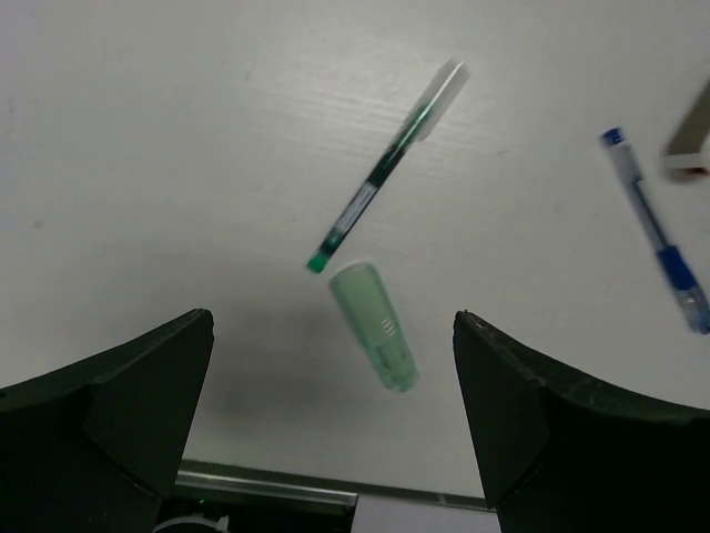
Should the end effector go left or right so it's aligned with the green highlighter at 356,285?
Answer: Right, I think.
How far does the arm still need to advance before the fingertips are even with the marker at 689,293 in inches? No need to be exact.
Answer: 3 in or so.
Estimate how much forward motion is left before the fingertips draw even with the green highlighter at 356,285. Use inches. No need to be exact.
Answer: The green highlighter at 356,285 is 3 in ahead.
my fingertips and the green pen at 452,74, less than 13 in apart?
Answer: Yep.
Should the hand be moved left or right to match up with the marker at 689,293?
Answer: Right.
